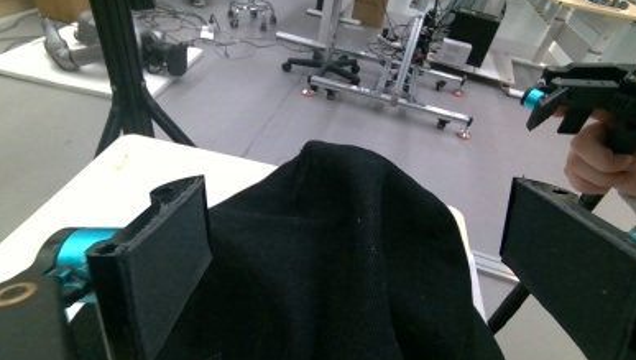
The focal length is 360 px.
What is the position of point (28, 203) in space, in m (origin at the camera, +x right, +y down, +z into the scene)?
(-1.005, 0.080, 1.236)

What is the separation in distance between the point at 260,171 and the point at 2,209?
3.772 feet

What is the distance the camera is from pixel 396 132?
1903 millimetres

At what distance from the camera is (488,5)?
2608 millimetres

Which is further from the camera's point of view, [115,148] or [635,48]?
[635,48]

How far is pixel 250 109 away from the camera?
1870mm

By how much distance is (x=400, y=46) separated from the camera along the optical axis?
275.2 centimetres

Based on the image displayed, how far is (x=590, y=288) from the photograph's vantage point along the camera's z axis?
0.069 m

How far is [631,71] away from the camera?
0.911ft

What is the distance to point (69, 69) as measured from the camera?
1856 millimetres

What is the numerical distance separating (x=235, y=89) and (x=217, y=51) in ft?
1.674

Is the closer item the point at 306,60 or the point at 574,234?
the point at 574,234

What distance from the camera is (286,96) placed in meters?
2.021

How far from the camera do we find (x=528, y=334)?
114.5 cm

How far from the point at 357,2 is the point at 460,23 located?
1.053 metres

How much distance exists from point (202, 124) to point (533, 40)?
301.0 centimetres

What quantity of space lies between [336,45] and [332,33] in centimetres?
21.4

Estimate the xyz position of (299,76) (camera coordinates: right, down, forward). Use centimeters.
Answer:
(-11.4, -65.0, 223.4)

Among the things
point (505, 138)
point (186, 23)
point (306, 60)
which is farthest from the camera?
point (186, 23)

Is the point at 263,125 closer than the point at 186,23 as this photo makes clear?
Yes

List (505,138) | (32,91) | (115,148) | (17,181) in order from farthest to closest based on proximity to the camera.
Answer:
(505,138)
(32,91)
(17,181)
(115,148)

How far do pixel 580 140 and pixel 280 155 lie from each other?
53.75 inches

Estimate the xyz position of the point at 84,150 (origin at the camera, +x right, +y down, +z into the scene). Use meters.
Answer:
(-0.965, -0.123, 1.469)
